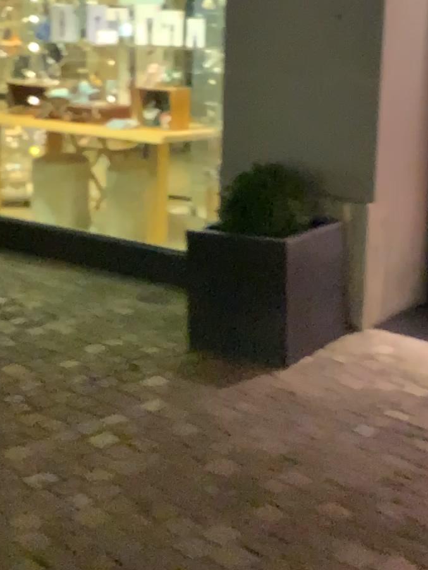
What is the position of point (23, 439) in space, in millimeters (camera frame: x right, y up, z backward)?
(-626, -503, -3397)

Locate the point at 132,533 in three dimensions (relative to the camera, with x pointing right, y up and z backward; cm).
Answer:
(-22, -66, -279)

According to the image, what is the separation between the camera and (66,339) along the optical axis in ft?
14.3

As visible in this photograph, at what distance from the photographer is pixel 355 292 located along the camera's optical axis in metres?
4.50

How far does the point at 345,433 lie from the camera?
135 inches

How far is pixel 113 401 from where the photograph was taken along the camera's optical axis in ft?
12.2

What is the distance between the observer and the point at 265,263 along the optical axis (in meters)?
4.07

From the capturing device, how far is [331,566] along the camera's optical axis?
2638mm

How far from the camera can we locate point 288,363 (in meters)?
4.10

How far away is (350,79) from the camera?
4.37 meters

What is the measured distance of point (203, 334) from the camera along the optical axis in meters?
4.18
